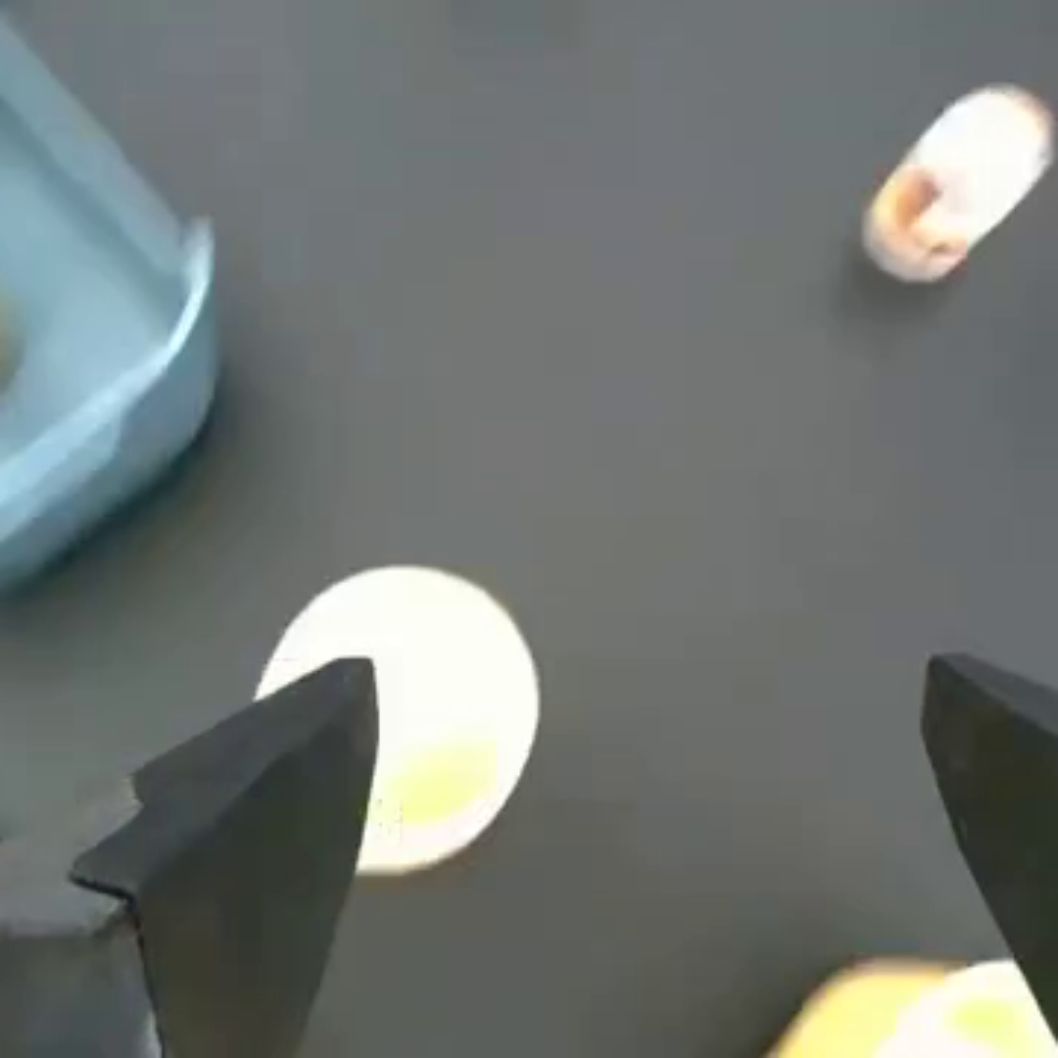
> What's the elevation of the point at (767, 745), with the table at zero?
Its height is 0.0 centimeters.
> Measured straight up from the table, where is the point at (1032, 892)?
It's 24.7 centimeters up.
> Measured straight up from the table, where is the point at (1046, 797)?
Its height is 25.1 centimeters.
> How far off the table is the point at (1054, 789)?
Its height is 25.3 centimeters.
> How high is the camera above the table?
The camera is at 33.1 centimeters.
